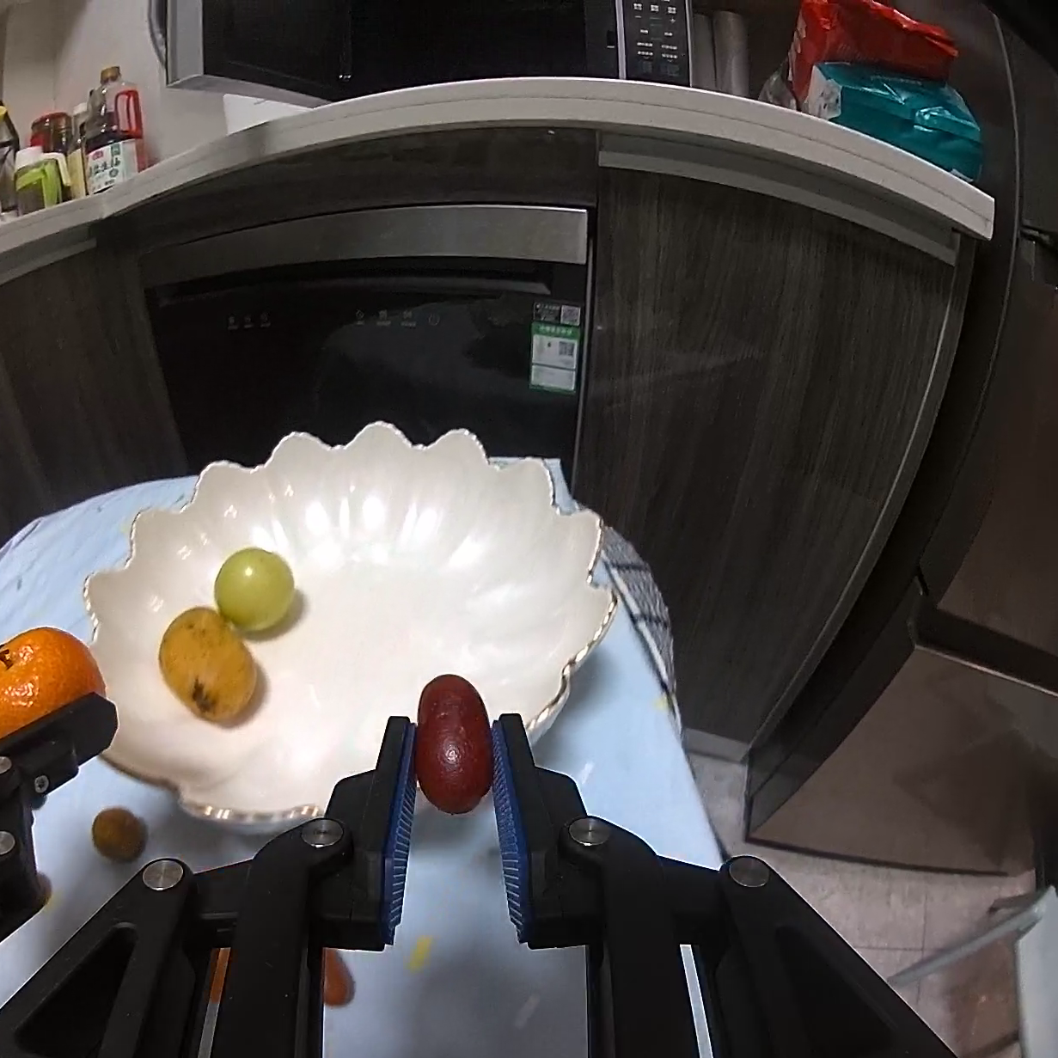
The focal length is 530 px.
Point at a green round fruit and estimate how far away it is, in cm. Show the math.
Pixel: (253, 587)
Edges: (235, 551), (274, 628)
Span in pixels = sqrt((274 - 235)^2 + (628 - 551)^2) = 86 px
Physical span ≈ 4.9 cm
Depth = focal length * physical span / span in pixels = 530 * 4.9 / 86 = 30.2 cm
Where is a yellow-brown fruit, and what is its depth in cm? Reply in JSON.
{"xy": [204, 664], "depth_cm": 24.0}
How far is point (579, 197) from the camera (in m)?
0.330
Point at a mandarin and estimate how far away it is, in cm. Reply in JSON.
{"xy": [37, 678], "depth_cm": 11.8}
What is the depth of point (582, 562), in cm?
26.1
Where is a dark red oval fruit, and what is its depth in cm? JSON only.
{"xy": [451, 738], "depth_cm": 10.9}
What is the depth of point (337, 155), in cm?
36.2
